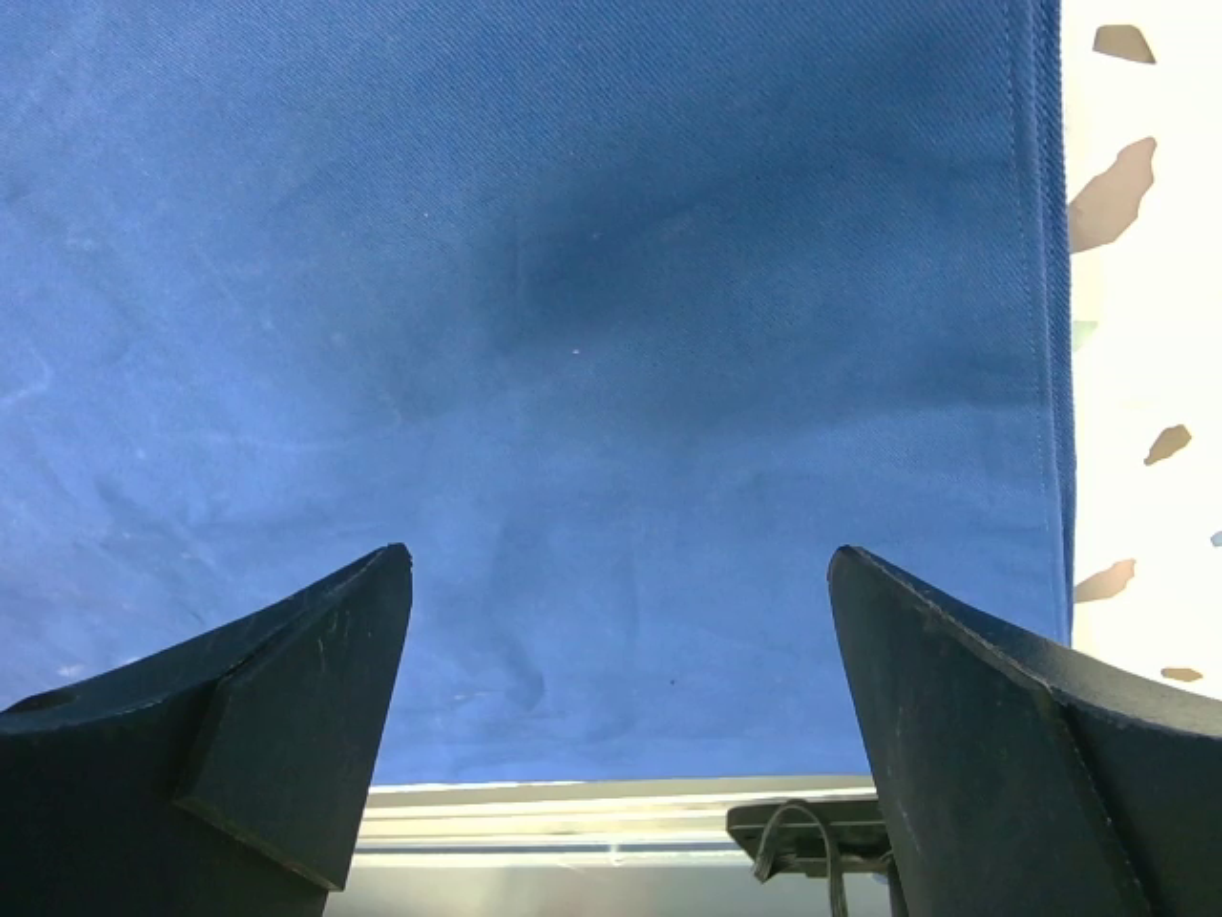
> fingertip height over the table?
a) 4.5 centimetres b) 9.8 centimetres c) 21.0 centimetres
a
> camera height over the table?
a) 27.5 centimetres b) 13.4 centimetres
b
